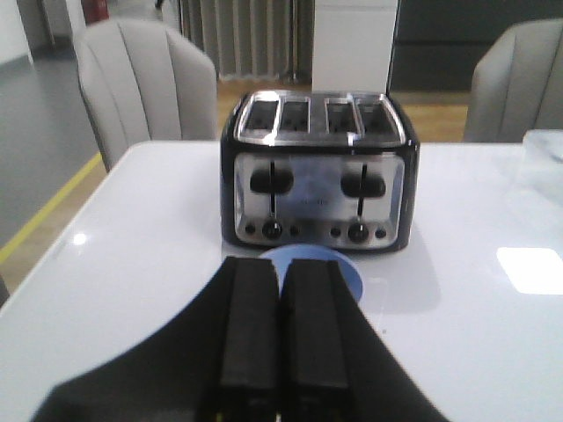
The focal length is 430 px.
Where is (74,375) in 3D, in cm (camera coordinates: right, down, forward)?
(-21.5, 19.0, 44.9)

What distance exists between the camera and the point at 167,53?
1.62 meters

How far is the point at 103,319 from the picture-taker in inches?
20.34

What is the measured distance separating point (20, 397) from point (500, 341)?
0.51 m

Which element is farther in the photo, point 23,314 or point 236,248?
point 236,248

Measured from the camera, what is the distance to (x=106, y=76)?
4.897ft

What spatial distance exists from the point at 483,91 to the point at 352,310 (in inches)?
68.73

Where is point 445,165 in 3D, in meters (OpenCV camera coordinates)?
(0.327, -0.052, 0.867)

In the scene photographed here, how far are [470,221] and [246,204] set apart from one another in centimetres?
37.0

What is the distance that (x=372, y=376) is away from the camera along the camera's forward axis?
0.07 meters

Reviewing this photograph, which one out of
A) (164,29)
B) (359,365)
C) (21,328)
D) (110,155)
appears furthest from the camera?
(164,29)

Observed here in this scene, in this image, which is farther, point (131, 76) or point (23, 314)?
point (131, 76)

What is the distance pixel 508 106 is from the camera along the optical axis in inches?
66.00

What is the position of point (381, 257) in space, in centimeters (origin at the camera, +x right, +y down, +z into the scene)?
(14.1, 9.3, 61.3)

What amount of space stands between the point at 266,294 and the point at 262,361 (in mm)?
23

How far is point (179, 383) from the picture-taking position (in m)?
0.06

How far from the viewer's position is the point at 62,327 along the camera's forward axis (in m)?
0.51

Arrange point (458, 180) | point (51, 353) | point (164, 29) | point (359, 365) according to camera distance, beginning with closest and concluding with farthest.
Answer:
point (359, 365)
point (51, 353)
point (458, 180)
point (164, 29)

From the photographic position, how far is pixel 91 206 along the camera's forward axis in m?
0.73

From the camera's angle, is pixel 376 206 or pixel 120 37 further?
pixel 120 37

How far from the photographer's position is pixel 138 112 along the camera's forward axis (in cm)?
159.5

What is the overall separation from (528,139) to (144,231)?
69.8 cm

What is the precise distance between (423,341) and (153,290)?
33.5cm
